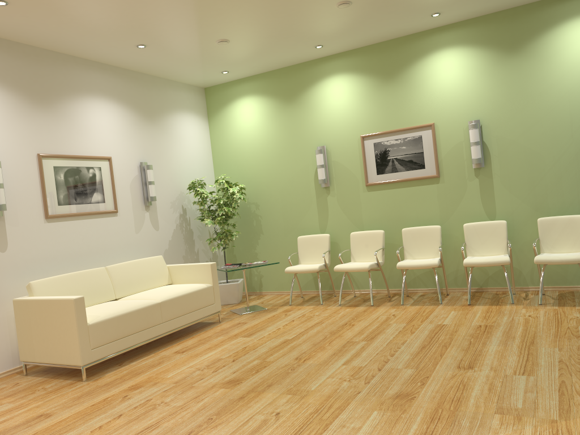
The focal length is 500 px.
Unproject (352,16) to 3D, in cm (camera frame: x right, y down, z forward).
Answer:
(70, -224, 559)

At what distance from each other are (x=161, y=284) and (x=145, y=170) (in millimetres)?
1521

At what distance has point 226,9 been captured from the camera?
5027 millimetres

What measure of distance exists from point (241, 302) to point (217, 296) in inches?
48.1

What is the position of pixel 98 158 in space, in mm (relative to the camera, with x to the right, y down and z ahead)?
(-2298, -705, 6039)

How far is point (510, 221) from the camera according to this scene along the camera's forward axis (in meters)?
6.07

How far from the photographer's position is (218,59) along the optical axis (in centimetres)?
663

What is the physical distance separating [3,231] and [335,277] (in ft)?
13.8

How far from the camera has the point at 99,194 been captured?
6.03 metres

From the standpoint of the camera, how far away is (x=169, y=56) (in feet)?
20.6

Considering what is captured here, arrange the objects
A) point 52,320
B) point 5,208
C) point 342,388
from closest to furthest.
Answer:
point 342,388 < point 52,320 < point 5,208

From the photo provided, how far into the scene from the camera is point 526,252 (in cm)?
601

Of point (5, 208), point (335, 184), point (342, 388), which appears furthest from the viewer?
point (335, 184)

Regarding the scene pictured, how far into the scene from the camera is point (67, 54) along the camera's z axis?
5784mm

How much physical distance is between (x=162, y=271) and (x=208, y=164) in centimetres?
228

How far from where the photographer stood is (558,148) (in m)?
5.77

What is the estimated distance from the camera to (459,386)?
3.39 meters

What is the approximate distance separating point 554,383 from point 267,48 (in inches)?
194

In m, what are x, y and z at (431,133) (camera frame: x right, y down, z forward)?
(1.81, -1.08, 6.43)

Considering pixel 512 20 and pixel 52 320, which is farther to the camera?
pixel 512 20

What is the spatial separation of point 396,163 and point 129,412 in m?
4.53

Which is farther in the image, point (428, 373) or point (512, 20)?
point (512, 20)

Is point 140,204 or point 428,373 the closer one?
point 428,373
